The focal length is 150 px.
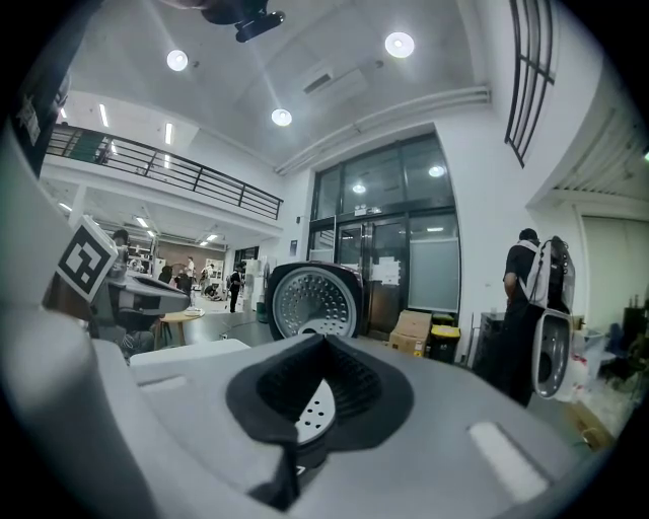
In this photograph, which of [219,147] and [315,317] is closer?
[315,317]

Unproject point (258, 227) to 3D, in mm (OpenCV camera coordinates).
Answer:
(-1914, -929, 4031)

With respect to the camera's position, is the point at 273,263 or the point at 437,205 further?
the point at 273,263

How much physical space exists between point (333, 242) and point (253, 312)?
3.01 m

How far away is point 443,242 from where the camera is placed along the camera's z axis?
2255 millimetres

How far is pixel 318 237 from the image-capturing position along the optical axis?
4.13 metres

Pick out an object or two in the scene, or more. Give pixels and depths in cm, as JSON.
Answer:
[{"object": "lid", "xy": [312, 299], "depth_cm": 37.8}]

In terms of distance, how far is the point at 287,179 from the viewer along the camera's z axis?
489.7 cm

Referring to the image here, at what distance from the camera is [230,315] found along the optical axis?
348.2 centimetres

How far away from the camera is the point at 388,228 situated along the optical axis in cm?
289.9

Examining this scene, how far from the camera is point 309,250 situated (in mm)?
4226

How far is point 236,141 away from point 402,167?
4556 millimetres

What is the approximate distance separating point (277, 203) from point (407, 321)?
189.32 inches

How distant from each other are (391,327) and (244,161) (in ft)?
18.90

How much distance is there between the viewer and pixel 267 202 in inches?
176.69

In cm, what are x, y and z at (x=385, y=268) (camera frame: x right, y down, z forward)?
(115.3, 14.5, 285.5)

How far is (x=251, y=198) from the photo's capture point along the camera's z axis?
4056 mm

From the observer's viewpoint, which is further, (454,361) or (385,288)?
(385,288)
